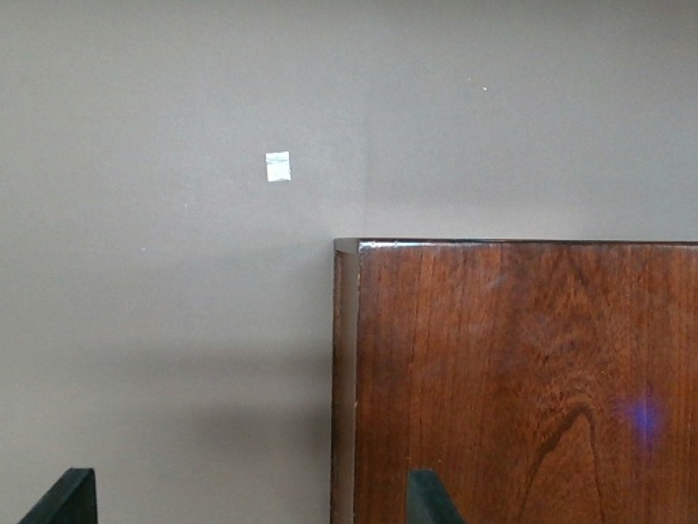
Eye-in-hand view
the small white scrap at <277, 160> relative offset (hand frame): right 0.0 inches / up 6.4 inches / forward 15.9 inches
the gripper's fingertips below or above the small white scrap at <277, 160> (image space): below
